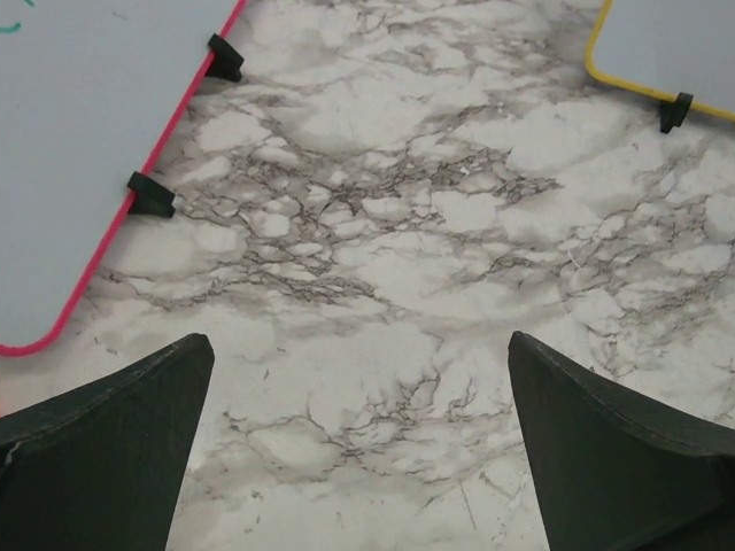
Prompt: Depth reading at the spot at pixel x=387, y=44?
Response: 49.0 cm

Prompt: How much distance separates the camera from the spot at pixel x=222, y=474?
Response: 30.6 cm

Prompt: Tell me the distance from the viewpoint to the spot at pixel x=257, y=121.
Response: 42.7 cm

